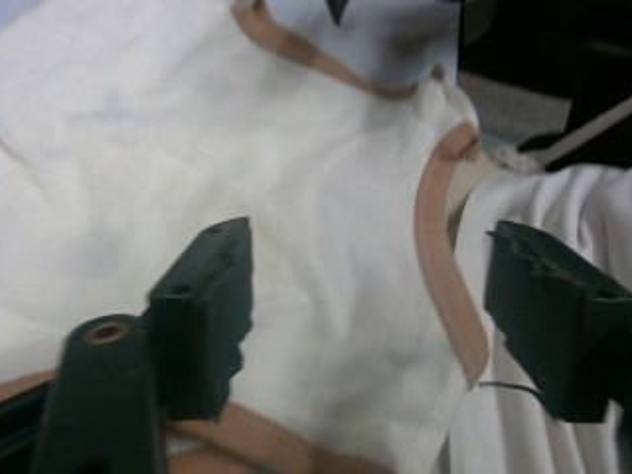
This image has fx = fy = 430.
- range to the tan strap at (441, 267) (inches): 6.7
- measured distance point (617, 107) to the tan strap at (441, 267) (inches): 9.0
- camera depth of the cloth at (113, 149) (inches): 7.2
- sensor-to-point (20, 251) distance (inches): 5.8
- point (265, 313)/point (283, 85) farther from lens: point (283, 85)
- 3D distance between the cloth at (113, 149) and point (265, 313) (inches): 3.9
